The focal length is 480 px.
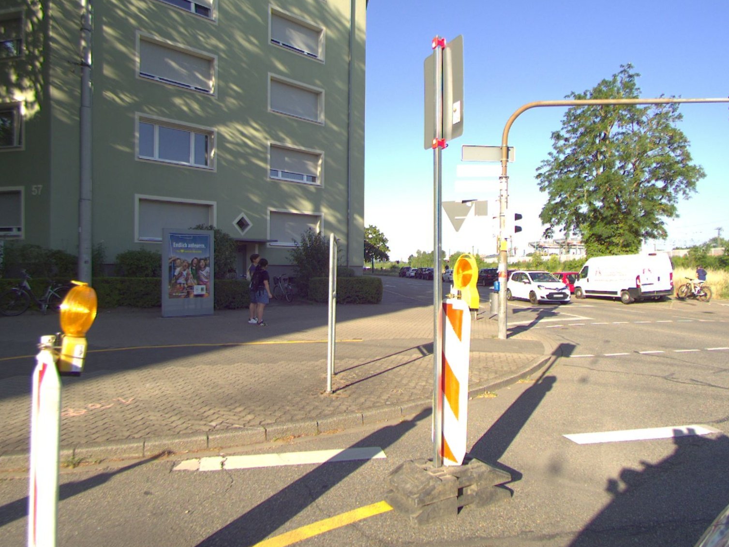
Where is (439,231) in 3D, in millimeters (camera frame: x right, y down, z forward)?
(523, -284, 3336)

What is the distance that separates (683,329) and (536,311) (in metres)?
5.55

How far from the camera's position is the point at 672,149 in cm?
3459

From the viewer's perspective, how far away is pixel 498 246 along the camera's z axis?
11192 mm

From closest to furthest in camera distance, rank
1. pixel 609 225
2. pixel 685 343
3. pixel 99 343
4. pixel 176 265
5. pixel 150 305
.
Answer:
1. pixel 99 343
2. pixel 685 343
3. pixel 176 265
4. pixel 150 305
5. pixel 609 225

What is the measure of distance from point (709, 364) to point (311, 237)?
15157 mm

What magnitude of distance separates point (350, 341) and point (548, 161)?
3528 cm

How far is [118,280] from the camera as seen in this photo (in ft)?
46.0

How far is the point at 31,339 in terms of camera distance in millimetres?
9065

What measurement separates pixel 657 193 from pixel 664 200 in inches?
79.0

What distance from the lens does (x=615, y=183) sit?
33.6 m

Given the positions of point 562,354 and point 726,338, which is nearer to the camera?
point 562,354

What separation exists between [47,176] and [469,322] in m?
14.3

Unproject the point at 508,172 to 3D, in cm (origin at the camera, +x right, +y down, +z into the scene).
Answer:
(328, -222, 1102)

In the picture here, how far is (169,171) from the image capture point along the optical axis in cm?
1820

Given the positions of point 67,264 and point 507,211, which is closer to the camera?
point 507,211

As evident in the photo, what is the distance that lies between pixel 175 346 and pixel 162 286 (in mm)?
4829

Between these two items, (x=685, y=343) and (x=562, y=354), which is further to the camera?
(x=685, y=343)

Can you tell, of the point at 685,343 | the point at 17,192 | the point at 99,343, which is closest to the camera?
the point at 99,343

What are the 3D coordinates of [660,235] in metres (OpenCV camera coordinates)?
(22.30, -2.75, 36.52)

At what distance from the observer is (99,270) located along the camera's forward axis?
15.6 meters

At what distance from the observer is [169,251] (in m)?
12.9

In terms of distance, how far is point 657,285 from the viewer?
79.1 ft
